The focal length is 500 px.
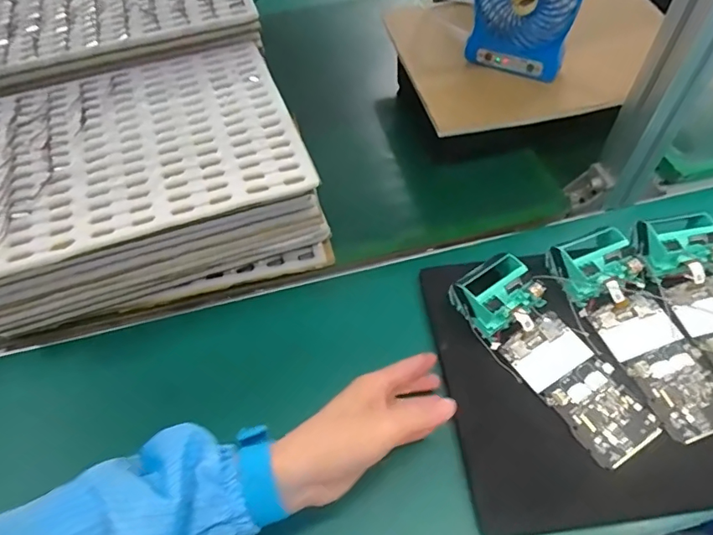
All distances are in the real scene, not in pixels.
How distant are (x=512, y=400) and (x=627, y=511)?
0.114 meters

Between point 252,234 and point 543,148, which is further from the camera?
point 543,148

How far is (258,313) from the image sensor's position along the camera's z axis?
492mm

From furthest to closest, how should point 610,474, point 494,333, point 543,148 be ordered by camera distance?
point 543,148
point 494,333
point 610,474

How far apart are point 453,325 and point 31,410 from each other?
15.40 inches

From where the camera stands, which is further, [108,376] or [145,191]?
[108,376]

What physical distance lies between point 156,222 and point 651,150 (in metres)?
0.454

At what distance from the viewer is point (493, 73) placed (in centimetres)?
59.1

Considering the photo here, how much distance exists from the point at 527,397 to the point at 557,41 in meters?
0.362

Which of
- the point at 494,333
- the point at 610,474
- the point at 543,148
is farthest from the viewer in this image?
the point at 543,148

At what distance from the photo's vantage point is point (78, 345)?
470 mm

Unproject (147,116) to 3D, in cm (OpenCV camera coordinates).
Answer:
(-19.4, -13.8, 47.0)

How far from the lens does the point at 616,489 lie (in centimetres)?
38.2

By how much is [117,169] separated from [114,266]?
0.083m

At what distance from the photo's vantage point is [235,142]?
44.6 centimetres

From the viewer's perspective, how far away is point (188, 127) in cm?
46.2

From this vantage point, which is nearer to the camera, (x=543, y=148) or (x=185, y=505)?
(x=185, y=505)

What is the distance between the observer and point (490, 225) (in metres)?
0.545

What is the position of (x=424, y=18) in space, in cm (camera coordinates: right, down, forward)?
(8.1, -29.8, 62.2)

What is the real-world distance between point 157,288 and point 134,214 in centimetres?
9.4

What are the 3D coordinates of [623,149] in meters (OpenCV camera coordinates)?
(0.257, -0.112, 0.491)

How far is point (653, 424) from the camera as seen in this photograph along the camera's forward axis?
406 millimetres

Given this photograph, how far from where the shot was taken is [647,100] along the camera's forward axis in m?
0.457
